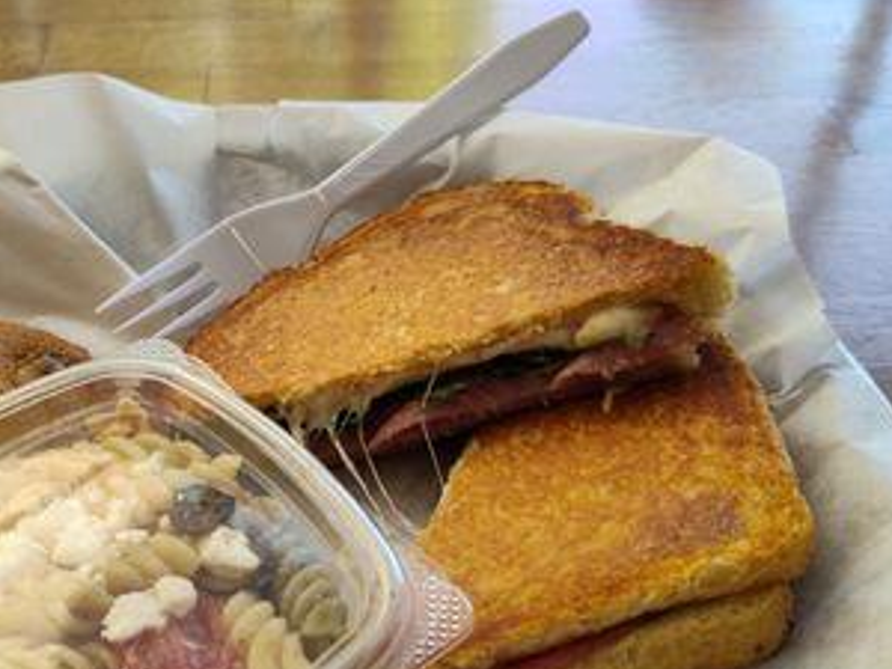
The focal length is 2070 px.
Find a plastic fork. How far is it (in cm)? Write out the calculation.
Position in the image: (313, 209)
Opposite edges: (117, 328), (587, 25)
Size in pixels = √((587 − 117)² + (328 − 25)²) = 559 px
Actual size ≈ 14.4 cm
Distance = focal length × actual size / size in pixels = 2070 × 14.4 / 559 = 53.3 cm
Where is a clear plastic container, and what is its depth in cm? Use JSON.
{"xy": [123, 599], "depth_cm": 41.6}
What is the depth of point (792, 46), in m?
0.615
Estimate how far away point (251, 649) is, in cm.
41.3
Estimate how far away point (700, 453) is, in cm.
45.6
